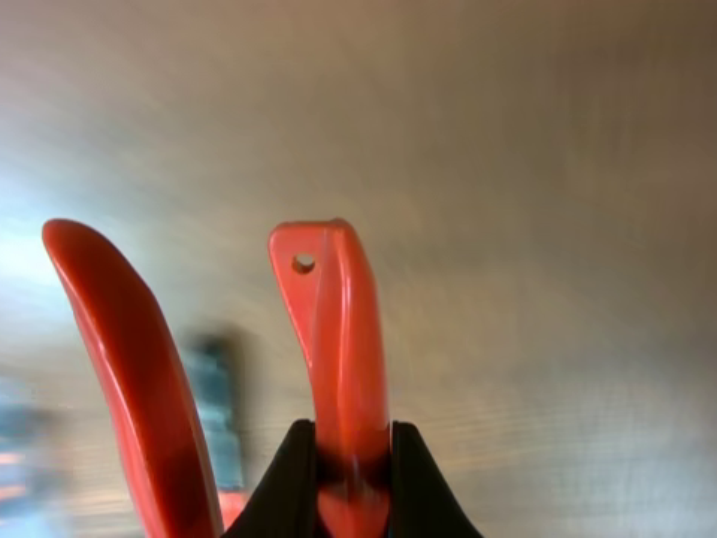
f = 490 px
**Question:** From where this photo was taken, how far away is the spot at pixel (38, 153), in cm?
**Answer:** 24.2 cm

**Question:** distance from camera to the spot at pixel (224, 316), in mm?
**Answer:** 245 mm

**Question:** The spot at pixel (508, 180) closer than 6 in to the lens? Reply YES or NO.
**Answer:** NO

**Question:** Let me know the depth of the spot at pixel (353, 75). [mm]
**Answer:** 231 mm

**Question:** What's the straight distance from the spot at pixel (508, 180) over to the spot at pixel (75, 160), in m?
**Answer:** 0.215 m

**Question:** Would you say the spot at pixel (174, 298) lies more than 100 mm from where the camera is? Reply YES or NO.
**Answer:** YES

